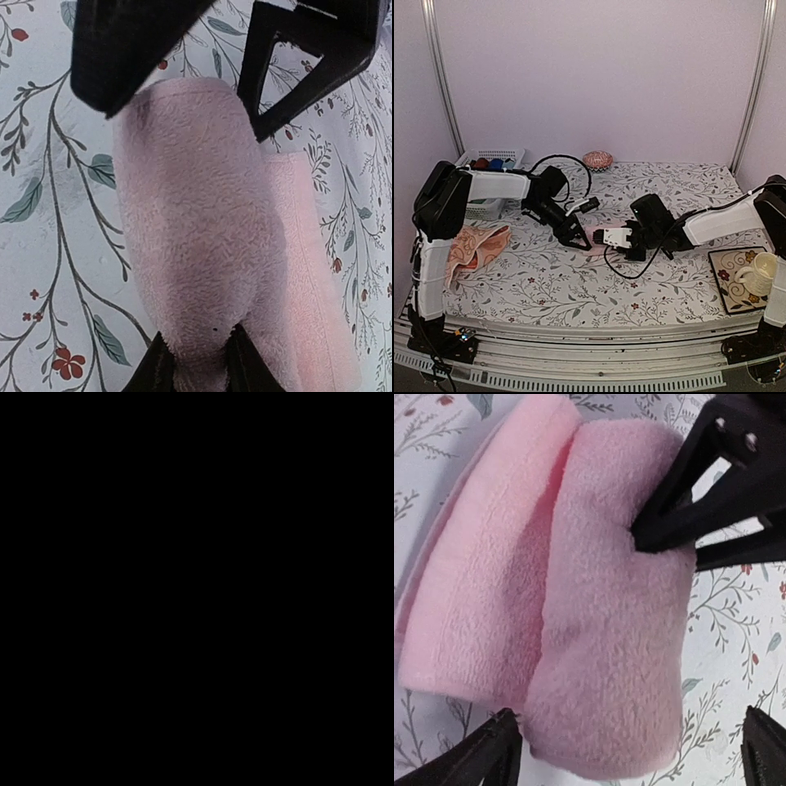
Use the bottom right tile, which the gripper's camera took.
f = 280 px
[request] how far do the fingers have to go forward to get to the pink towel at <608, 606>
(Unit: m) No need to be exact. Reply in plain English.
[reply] The along-axis distance from the fingertips to the pink towel at <608, 606> works out to 0.02 metres.
